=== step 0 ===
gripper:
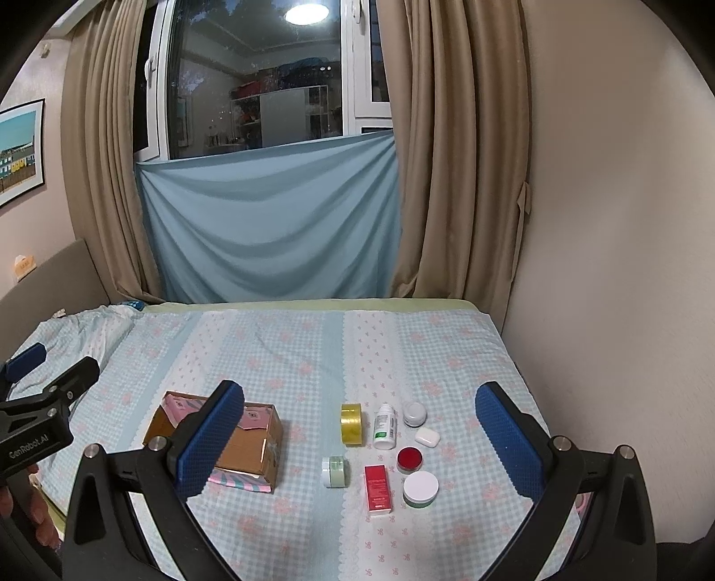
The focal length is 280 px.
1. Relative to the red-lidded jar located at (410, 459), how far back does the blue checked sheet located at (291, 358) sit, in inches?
12.6in farther.
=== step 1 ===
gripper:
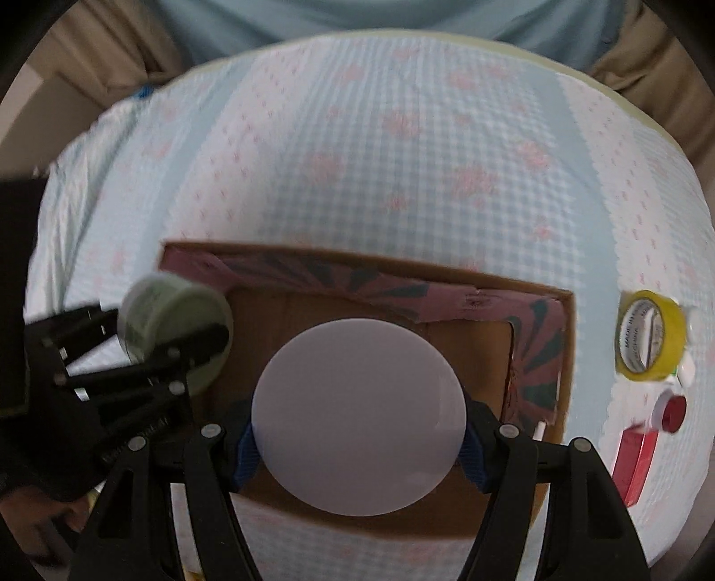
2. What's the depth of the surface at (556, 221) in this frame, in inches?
Approximately 8.1in.
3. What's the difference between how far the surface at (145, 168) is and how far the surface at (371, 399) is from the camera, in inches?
I'd say 9.3in.
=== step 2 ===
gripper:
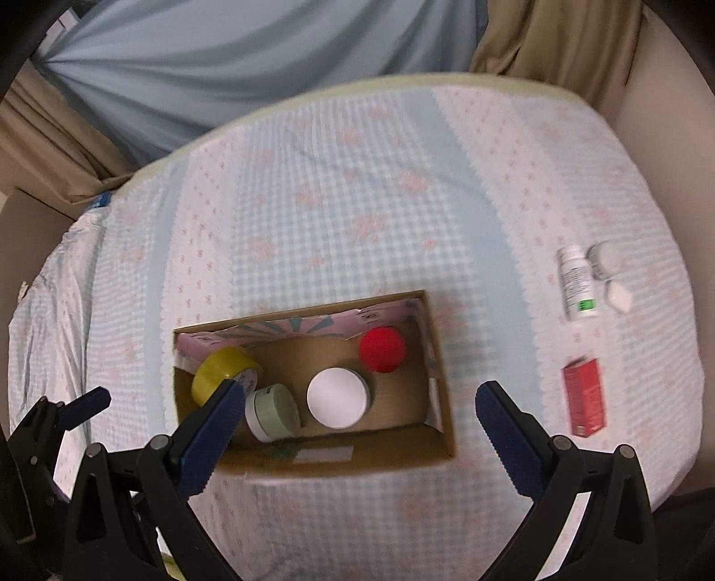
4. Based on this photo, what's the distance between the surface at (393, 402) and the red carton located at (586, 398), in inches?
Just about 9.9in.
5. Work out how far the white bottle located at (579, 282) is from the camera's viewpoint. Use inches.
Depth: 10.9in.
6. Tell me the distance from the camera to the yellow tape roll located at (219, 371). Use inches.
I'd estimate 10.8in.
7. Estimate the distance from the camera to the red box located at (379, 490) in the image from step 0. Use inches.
About 15.6in from the camera.
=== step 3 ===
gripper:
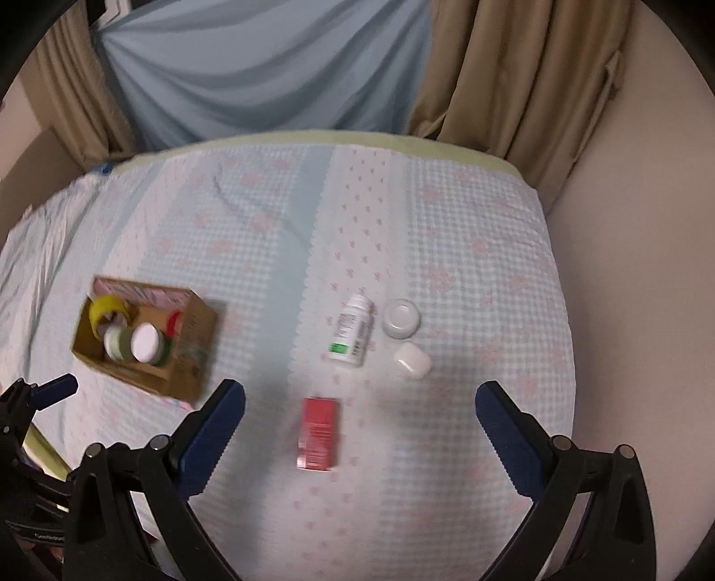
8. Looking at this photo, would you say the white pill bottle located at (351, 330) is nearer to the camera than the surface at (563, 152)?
yes
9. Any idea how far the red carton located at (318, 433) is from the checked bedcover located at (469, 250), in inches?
The distance is about 16.0in.
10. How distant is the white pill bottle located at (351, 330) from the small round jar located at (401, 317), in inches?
Around 2.9in.
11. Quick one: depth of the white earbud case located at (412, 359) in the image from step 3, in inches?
Depth: 15.9in.
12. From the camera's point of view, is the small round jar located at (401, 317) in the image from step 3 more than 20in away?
no
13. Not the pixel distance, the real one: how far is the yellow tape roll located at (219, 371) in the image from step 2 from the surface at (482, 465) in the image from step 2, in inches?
They're about 13.3in apart.
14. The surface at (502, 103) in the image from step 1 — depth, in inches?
Roughly 9.3in.
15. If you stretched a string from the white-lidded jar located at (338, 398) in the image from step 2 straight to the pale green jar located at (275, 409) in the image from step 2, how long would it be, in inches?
About 2.8in, straight-line.
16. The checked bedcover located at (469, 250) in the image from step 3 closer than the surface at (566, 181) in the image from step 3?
yes
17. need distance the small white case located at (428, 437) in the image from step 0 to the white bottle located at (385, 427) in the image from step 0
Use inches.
About 3.9in, straight-line.
